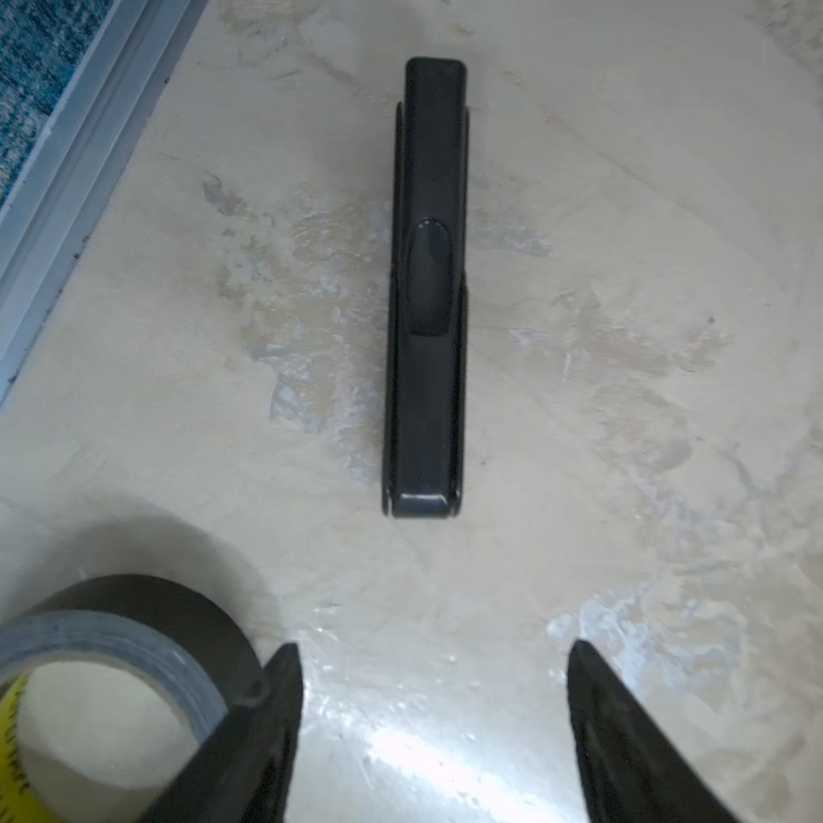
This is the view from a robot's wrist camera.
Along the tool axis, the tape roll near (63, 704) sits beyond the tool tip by 4.2 cm.
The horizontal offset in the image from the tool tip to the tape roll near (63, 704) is 14.1 cm left.
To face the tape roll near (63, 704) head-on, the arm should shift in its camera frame down.
